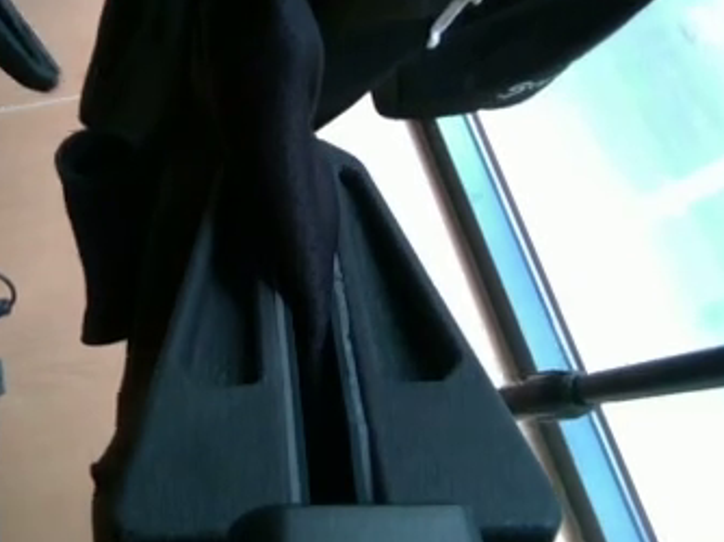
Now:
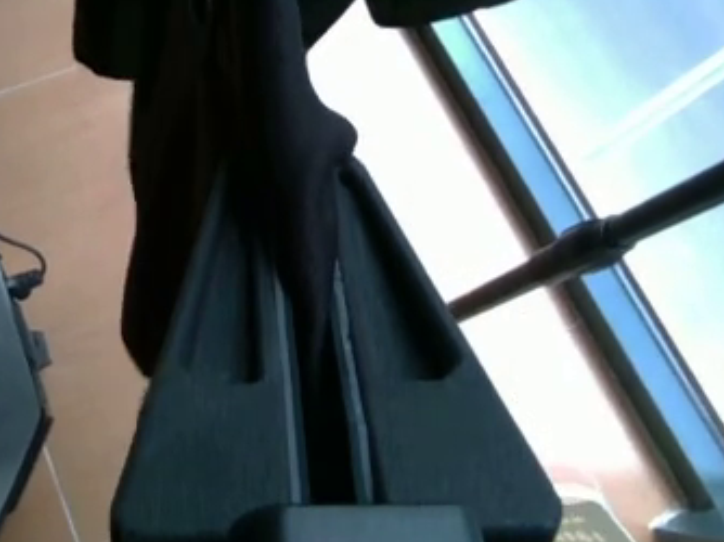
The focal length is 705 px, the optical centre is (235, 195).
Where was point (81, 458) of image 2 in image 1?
[21, 492]
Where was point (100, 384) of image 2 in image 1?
[50, 420]
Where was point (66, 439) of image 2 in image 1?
[7, 473]
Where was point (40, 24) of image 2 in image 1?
[49, 47]
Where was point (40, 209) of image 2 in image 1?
[20, 231]
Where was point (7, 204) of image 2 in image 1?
out of view
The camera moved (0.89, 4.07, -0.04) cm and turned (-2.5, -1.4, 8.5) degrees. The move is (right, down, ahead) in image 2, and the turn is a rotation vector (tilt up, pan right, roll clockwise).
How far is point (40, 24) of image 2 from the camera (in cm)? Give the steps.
In image 1: (49, 47)
Lens distortion: small
Corrected for the turn = (49, 47) rotated by (2.5, 1.4, -8.5) degrees = (44, 44)
Disparity in y = 44 − 24 = 20 px
Pixels from centre = 44 − 195 = -151 px
Depth = (focal length × move down − pixels from centre × move ahead) / disparity = (705 × 4.07 − (-151) × (-0.04)) / 20 = (2869.35 − 6.04) / 20 = 2863.31 / 20 = 143.2 cm
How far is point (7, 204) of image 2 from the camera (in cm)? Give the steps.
In image 1: out of view, so can't triangulate
Estimated depth ≈ 131.2 cm
